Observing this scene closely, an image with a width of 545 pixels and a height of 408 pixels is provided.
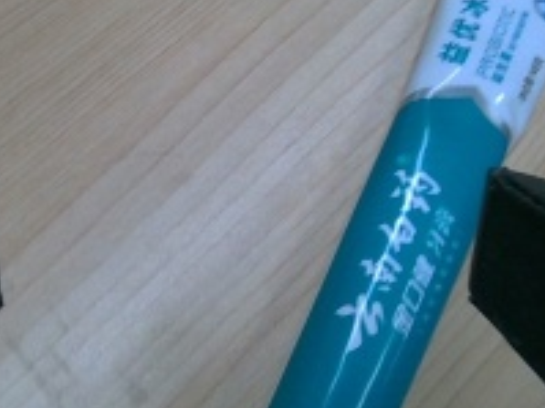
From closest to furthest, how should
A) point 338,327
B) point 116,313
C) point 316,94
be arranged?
1. point 338,327
2. point 116,313
3. point 316,94

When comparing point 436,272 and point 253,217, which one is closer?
point 436,272

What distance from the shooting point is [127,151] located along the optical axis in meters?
0.198

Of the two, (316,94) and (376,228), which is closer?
(376,228)

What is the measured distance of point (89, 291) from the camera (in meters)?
0.186

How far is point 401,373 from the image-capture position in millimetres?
163

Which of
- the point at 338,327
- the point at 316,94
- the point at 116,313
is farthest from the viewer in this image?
the point at 316,94

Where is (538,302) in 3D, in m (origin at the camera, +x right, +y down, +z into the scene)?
(0.037, 0.014, 0.093)

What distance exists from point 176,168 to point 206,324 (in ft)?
0.170

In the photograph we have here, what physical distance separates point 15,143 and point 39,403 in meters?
0.087

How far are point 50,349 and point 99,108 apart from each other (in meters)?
0.083

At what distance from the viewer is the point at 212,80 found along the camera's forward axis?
0.205 metres

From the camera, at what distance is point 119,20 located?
0.210 m

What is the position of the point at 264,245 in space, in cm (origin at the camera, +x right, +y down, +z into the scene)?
(-0.3, 1.3, 19.2)

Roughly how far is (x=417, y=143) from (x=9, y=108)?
0.137 m

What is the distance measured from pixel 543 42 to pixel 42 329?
0.594 feet

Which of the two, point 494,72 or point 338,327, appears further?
point 494,72

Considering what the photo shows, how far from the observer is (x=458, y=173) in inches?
7.01

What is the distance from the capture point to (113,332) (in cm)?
18.3

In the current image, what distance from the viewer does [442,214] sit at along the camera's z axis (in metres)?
0.174

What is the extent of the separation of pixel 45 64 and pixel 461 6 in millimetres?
143

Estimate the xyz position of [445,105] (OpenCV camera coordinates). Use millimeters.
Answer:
(50, -29, 185)

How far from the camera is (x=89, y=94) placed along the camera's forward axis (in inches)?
7.95
